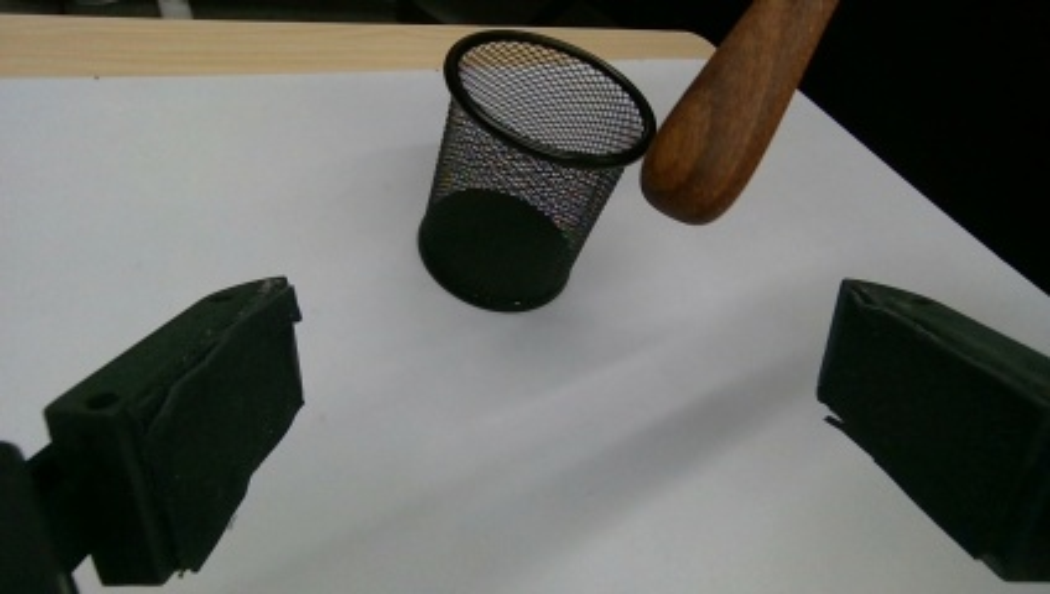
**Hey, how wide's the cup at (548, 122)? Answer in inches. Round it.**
3 in

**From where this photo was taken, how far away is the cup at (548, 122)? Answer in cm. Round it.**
26 cm

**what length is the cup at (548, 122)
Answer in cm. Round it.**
13 cm

